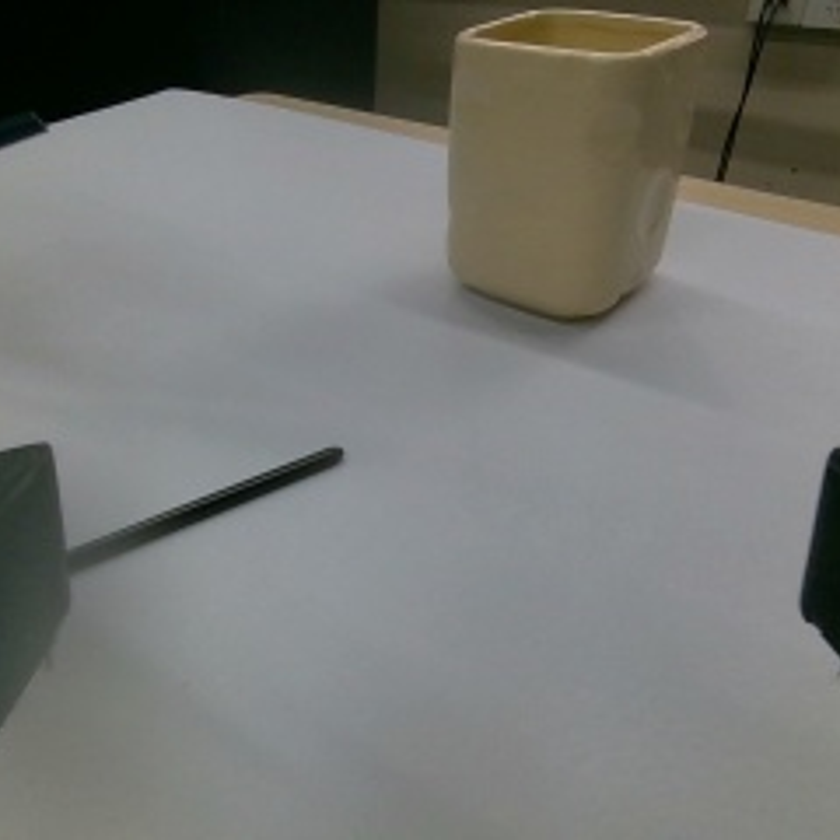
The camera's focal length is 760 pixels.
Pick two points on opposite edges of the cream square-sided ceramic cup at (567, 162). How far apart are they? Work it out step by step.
True span ≈ 9.6 cm
Edge pixels: (448, 149), (678, 175)
Apparent span = √((678 - 448)² + (175 - 149)²) = 231 px
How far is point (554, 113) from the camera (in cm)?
28.1
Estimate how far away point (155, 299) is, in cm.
36.3
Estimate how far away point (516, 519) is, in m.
0.237
